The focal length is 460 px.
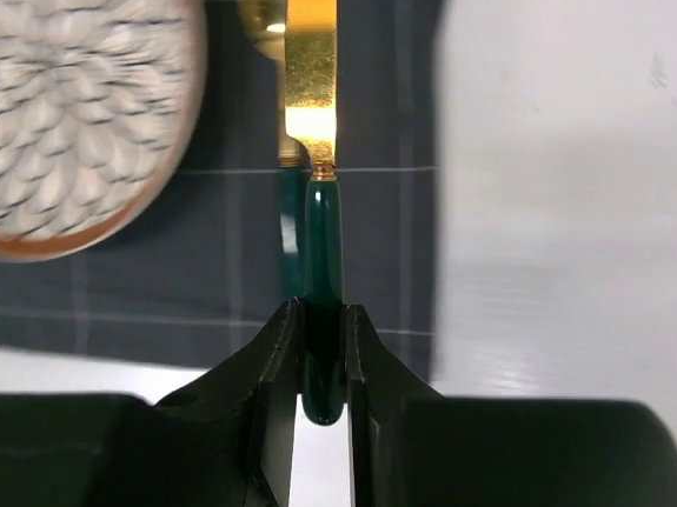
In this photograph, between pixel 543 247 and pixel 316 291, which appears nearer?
pixel 316 291

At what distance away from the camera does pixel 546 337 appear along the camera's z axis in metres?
0.246

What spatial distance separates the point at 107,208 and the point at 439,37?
0.192m

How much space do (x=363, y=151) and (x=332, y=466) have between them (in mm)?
186

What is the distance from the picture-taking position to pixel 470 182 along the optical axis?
23.9cm

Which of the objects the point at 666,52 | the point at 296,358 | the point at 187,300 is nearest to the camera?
the point at 296,358

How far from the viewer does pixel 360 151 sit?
0.788ft

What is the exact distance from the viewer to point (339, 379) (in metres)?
0.131

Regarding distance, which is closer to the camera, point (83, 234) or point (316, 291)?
point (316, 291)

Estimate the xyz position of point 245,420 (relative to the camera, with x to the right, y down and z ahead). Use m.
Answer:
(-0.013, 0.023, 0.063)

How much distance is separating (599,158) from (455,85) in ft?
0.265

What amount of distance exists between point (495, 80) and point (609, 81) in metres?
0.054

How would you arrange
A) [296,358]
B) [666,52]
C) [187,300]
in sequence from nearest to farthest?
[296,358] < [666,52] < [187,300]

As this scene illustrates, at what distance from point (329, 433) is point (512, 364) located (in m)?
0.113

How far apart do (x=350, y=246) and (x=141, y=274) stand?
4.90 inches

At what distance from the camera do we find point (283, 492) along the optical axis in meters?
0.096

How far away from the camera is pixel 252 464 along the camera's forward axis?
0.214ft

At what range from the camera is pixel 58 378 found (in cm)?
29.4

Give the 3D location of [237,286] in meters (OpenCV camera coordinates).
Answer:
(-0.058, 0.019, 0.263)

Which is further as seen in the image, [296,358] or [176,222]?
[176,222]

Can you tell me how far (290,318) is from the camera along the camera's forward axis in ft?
0.421

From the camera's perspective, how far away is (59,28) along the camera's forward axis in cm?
24.8

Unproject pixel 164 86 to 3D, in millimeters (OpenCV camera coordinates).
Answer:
(-90, -86, 238)
